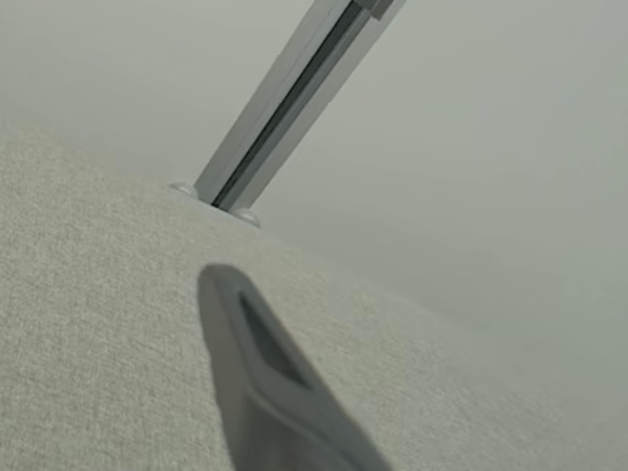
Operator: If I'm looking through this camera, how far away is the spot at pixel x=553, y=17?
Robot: 0.74 meters.
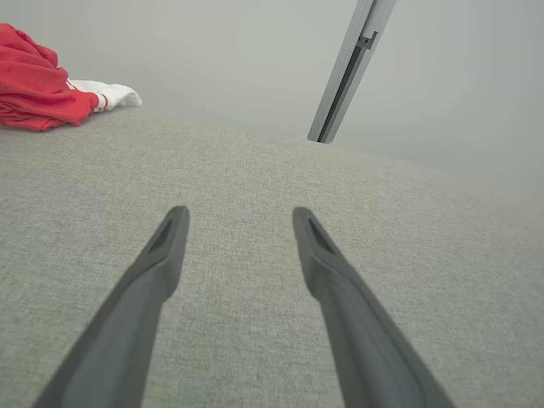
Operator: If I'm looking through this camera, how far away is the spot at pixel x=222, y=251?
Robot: 0.19 meters.
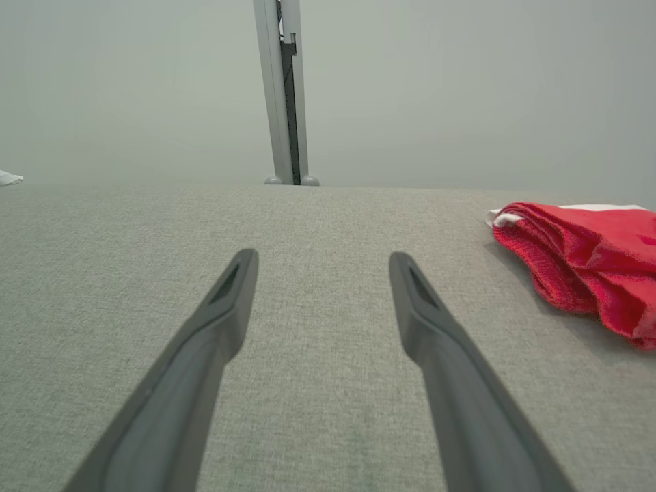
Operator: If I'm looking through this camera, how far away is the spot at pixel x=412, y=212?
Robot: 0.33 meters.
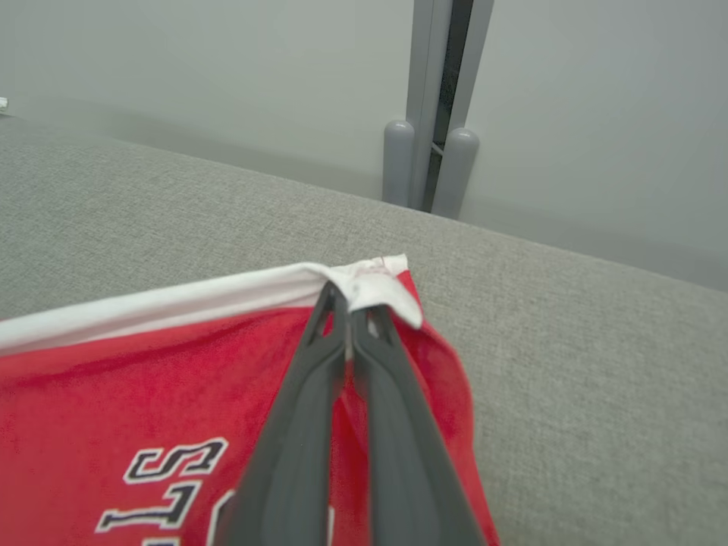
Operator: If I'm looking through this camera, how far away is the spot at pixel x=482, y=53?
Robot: 0.36 meters.
